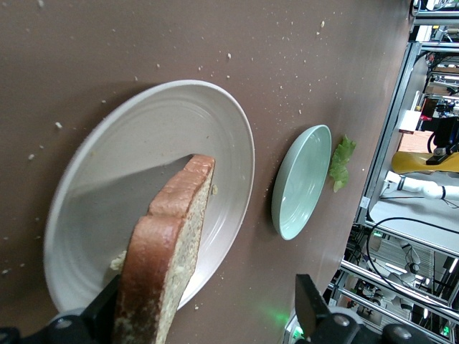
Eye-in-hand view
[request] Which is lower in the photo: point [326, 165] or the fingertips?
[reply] In the photo, the fingertips appear lower than point [326, 165].
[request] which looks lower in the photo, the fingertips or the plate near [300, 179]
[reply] The fingertips are lower in the photo.
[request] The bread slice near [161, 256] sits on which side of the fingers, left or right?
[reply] Going by the photo, left.
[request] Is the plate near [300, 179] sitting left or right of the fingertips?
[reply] Right, I think.
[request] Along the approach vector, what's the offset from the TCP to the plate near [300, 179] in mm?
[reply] About 340mm along the axis.
